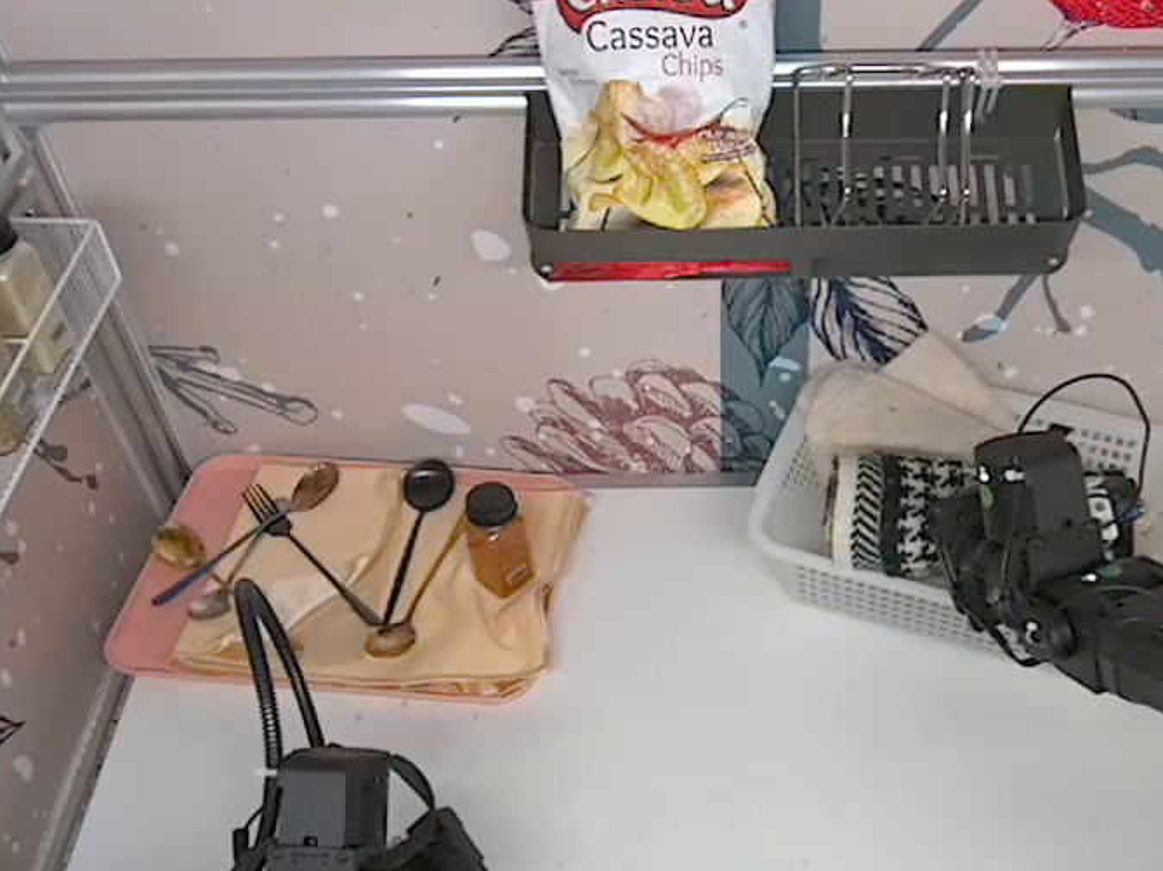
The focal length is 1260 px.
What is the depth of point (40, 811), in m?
1.044
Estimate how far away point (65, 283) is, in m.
0.873
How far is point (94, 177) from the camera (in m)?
1.032
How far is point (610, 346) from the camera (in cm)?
117.9
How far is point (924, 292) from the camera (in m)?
1.157
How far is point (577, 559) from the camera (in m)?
1.177
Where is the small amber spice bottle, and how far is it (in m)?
(500, 561), 1.099 m
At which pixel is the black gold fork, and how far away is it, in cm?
(262, 509), 120.2 cm
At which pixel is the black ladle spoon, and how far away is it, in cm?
(429, 486), 121.6 cm
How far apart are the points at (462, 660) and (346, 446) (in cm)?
29.6
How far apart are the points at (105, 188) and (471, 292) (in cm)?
30.6
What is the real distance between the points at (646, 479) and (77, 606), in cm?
53.8
